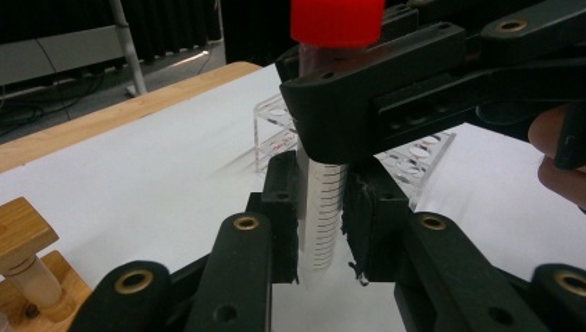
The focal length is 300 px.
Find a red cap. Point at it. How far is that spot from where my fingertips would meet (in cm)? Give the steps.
Where the fingertips would meet: pixel (318, 186), depth ≈ 11.4 cm
Red cap: pixel (332, 24), depth ≈ 6.2 cm
Ahead = object depth - fingertip depth = 6.2 - 11.4 = -5.2 cm
Right of the fingertips ≈ -0.1 cm
Down from the fingertips ≈ -3.7 cm
Total distance = √(ahead² + right² + down²) = √((-5.2)² + (-0.1)² + (-3.7)²) = 6.4 cm
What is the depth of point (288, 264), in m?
0.080
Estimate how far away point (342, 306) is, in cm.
20.3
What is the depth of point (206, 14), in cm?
227.5
